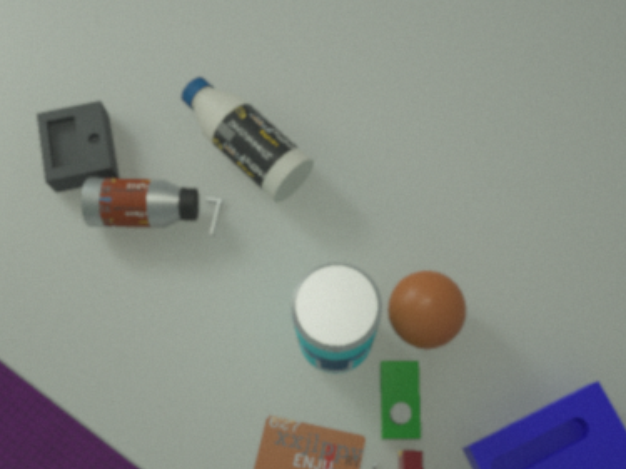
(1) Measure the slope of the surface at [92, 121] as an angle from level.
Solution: 0 degrees
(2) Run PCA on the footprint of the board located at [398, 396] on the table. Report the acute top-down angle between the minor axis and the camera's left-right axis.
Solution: 5 degrees
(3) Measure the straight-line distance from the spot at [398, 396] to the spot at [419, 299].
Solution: 9 cm
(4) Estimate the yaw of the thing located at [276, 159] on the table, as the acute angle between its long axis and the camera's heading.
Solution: 41 degrees
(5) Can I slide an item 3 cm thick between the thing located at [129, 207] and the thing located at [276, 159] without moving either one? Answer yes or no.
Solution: Yes
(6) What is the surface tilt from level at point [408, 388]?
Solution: 0 degrees
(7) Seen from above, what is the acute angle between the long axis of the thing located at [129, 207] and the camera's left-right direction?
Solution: 1 degree
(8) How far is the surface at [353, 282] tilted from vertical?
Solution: 89 degrees
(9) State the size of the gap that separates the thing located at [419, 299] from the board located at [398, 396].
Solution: 1 cm
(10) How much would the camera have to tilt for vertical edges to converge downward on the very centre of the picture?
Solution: 19 degrees
